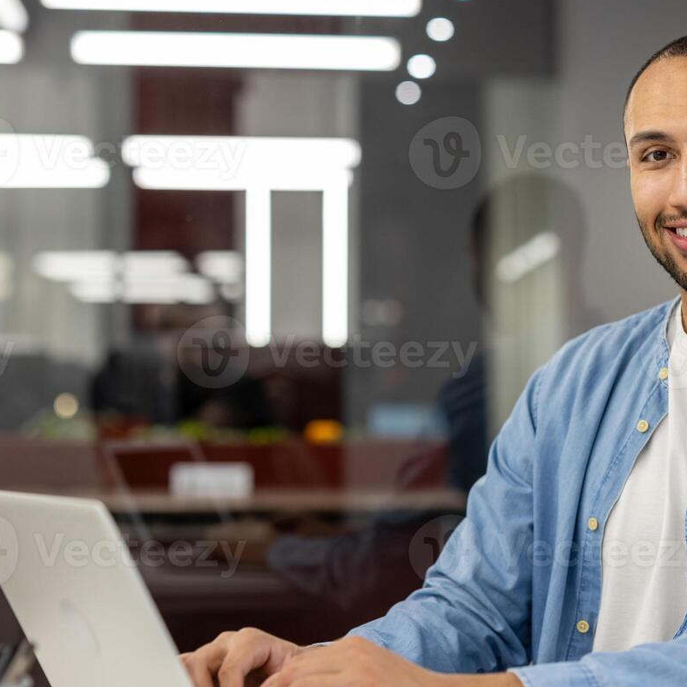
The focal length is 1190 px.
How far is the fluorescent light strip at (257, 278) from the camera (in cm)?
272.1
